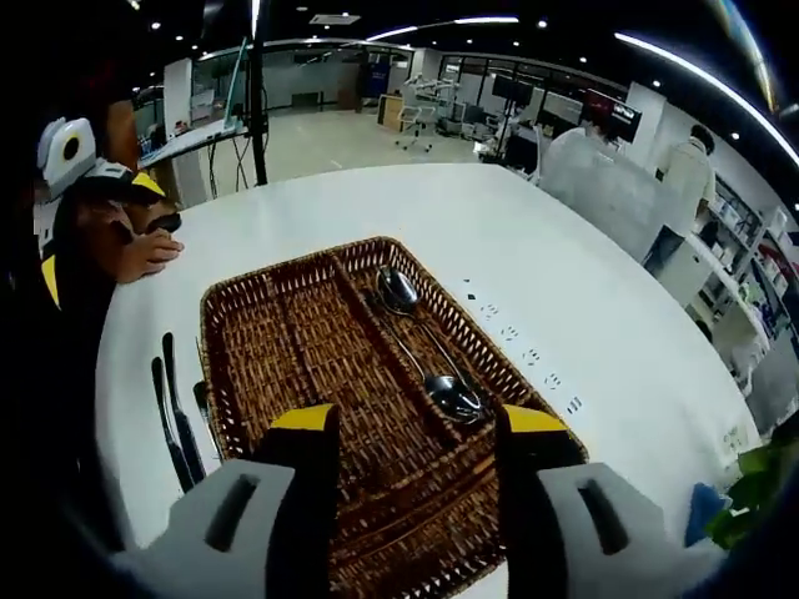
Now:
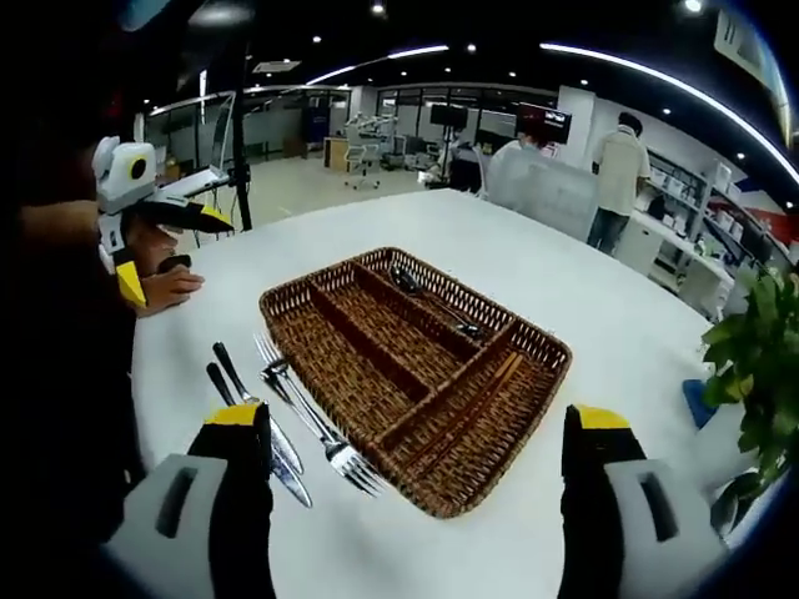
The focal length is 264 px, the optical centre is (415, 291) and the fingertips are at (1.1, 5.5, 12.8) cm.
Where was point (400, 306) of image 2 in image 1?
[372, 332]
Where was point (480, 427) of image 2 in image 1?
[425, 534]
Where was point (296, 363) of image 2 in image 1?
[224, 387]
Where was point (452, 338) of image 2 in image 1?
[422, 404]
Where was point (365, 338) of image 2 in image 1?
[308, 374]
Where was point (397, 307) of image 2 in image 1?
[371, 332]
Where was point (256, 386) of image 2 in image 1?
[188, 400]
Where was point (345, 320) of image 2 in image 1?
[295, 340]
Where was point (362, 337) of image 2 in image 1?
[306, 371]
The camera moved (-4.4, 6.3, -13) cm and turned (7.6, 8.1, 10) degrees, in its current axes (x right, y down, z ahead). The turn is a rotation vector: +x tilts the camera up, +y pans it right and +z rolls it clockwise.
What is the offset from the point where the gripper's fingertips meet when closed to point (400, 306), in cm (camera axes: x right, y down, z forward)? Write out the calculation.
Match in image 1: (372, 332)
Lens distortion: small
Without the rotation = (372, 332) rotated by (-7.6, -8.1, -10) degrees = (342, 381)
Parallax in y = 381 - 306 = 75 px
Pixels from centre = 381 - 291 = 90 px
Depth = (focal length * move down - pixels from centre * move ahead) / parallax = (264 * 6.3 - 90 * (-13)) / 75 = (1663.2 - (-1170)) / 75 = 2833.2 / 75 = 37.8 cm
Right of the camera = (x - centre x) * depth / focal length = (400 - 415) * 37.8 / 264 = -2.1 cm
Down from the camera = (y - centre y) * depth / focal length = (306 - 291) * 37.8 / 264 = 2.1 cm
Offset = (right, down, depth) - fingertips = (-2.1, 2.1, 37.8) - (1.1, 5.5, 12.8) = (-3.2, -3.4, 25.0) cm
Is that point where the fingertips would close? no
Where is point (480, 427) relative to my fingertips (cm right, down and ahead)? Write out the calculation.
Match in image 1: (425, 534)
Lens distortion: too large to triangulate
Depth: about 24.6 cm
Right of the camera: about 6.8 cm
Down from the camera: about 14.4 cm
Offset = (right, down, depth) - fingertips = (6.8, 14.4, 24.6) - (1.1, 5.5, 12.8) = (5.7, 8.9, 11.8) cm
Is that point where the fingertips would close? no
